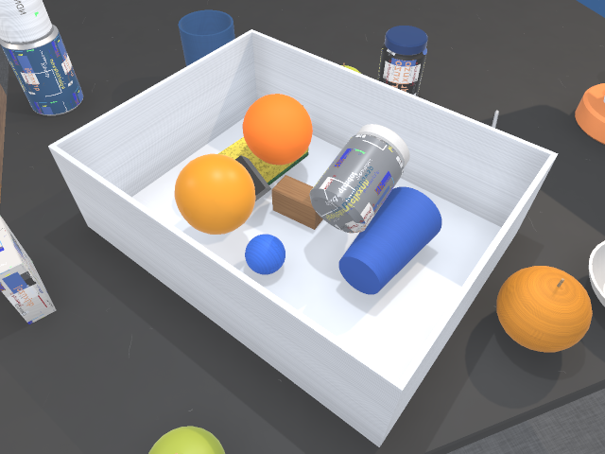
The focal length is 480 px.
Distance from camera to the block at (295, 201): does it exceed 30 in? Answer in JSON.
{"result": false}
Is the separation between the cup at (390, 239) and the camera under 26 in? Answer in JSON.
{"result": true}
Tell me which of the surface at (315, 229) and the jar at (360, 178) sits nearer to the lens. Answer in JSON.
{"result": "jar at (360, 178)"}
